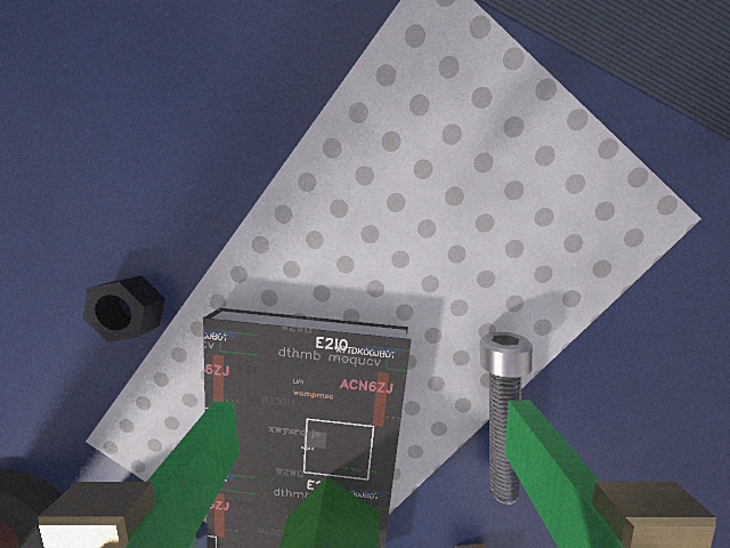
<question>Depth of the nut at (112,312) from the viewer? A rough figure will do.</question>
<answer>It's roughly 8 in from the lens.</answer>
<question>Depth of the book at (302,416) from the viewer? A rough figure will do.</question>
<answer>It's roughly 8 in from the lens.</answer>
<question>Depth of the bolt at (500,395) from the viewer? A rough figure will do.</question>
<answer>It's roughly 8 in from the lens.</answer>
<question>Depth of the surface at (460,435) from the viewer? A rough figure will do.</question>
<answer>It's roughly 9 in from the lens.</answer>
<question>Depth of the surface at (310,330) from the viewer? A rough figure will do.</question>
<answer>It's roughly 8 in from the lens.</answer>
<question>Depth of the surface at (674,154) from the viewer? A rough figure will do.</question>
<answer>It's roughly 7 in from the lens.</answer>
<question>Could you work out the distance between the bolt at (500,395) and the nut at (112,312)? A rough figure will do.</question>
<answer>Around 11 in, point to point.</answer>
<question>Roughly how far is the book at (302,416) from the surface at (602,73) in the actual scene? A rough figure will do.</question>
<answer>Approximately 11 in.</answer>
